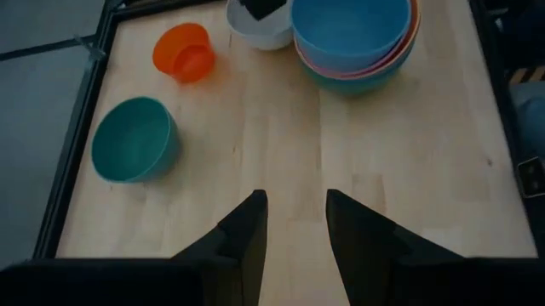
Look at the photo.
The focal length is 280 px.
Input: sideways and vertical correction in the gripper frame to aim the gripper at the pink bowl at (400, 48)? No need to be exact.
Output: right: 14 cm, up: 7 cm
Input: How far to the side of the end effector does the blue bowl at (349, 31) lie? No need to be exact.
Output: right: 10 cm
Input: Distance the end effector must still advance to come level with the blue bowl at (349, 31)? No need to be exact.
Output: 36 cm
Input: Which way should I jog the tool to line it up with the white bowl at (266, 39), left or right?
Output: left
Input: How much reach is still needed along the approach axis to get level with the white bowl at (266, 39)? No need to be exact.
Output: 38 cm
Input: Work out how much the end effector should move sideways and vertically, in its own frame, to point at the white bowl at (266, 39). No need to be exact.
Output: left: 3 cm, up: 8 cm
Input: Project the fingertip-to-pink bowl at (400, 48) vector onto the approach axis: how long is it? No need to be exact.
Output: 26 cm
